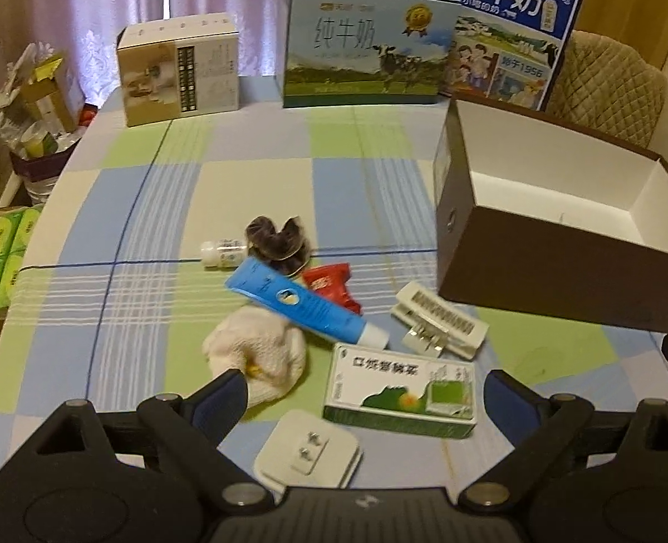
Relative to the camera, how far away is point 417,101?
26.71 inches

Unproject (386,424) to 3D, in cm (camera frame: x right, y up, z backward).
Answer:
(3.8, -11.6, -29.8)

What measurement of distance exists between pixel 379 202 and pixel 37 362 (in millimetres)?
414

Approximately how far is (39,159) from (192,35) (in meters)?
0.686

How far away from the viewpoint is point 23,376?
29.6cm

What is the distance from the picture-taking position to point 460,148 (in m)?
0.391

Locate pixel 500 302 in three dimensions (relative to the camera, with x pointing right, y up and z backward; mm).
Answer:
(165, -31, -389)

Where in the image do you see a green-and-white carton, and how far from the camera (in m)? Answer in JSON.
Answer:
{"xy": [403, 391], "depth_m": 0.298}

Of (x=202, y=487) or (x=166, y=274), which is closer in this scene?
(x=202, y=487)

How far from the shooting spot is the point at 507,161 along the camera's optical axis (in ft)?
1.741

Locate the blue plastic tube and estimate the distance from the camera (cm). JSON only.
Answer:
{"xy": [303, 304], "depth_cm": 34.7}

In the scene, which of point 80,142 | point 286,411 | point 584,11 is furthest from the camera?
point 584,11

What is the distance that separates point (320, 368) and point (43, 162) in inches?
39.54

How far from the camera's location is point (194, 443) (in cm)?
7.7

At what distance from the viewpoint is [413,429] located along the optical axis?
0.978 feet

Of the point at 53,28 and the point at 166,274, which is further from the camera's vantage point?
the point at 53,28

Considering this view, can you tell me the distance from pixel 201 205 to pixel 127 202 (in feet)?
0.319

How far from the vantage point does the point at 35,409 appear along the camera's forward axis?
0.911 ft

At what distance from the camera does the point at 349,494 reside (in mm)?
60
